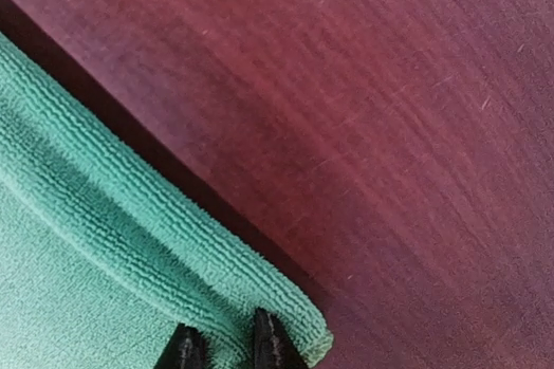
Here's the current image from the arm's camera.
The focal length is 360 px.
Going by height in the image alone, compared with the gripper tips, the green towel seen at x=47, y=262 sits higher.
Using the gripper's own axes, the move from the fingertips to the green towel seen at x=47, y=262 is 5.3 cm to the left, 1.9 cm up and 0.6 cm forward.
